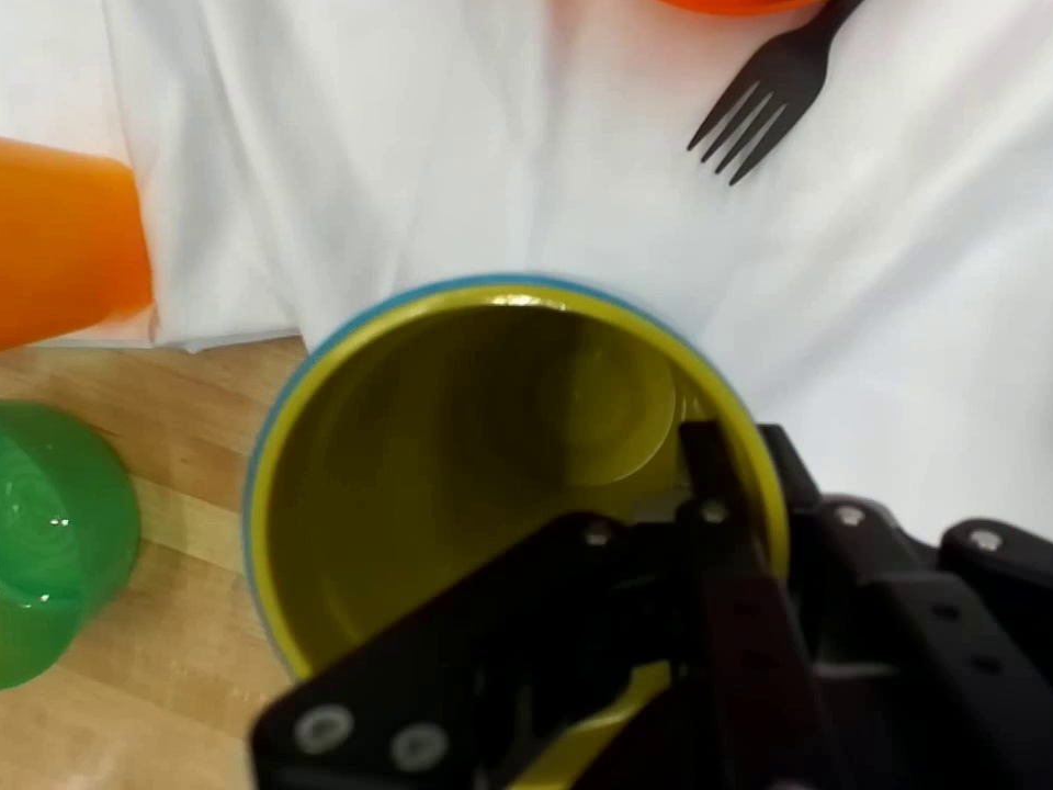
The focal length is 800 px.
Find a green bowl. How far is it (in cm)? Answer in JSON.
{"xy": [12, 550], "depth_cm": 35.4}
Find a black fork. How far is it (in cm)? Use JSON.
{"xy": [781, 93], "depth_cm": 26.9}
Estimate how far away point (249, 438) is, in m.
0.330
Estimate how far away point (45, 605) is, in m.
0.351
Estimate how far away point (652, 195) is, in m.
0.283
